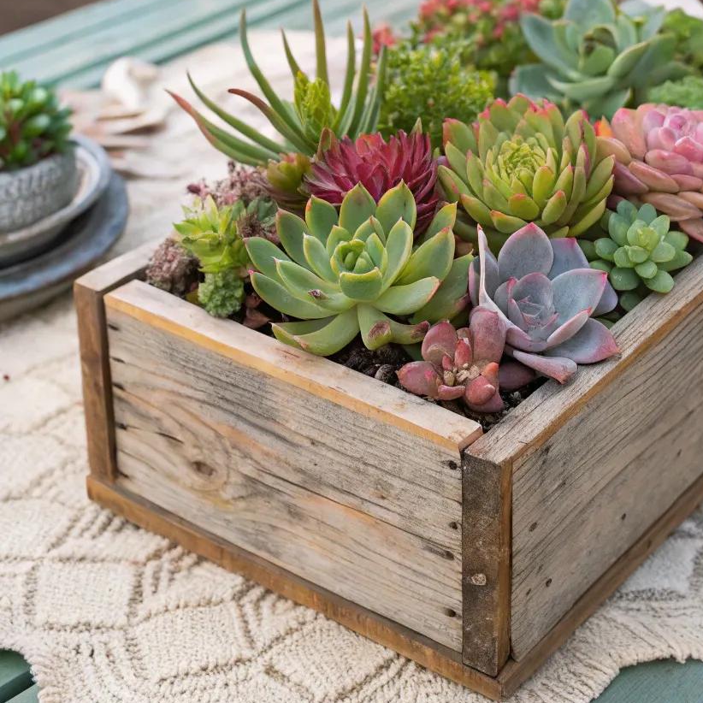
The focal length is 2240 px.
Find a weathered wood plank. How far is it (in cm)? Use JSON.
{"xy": [293, 587], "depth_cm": 118.5}
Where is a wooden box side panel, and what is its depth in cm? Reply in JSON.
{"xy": [291, 475], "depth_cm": 114.9}
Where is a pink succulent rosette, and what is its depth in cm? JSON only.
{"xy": [686, 168], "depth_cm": 120.1}
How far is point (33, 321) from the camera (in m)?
1.432
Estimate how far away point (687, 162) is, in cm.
120.0
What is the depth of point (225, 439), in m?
1.170
